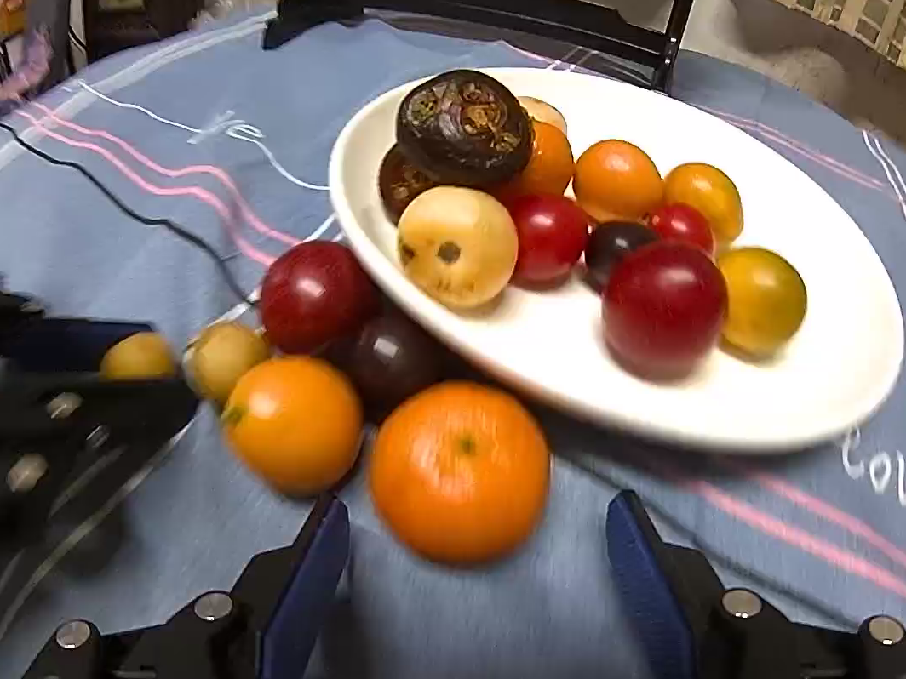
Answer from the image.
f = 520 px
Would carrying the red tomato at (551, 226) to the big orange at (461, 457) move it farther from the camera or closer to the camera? closer
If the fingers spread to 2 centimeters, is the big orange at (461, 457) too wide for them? yes
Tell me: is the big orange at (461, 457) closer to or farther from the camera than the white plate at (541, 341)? closer
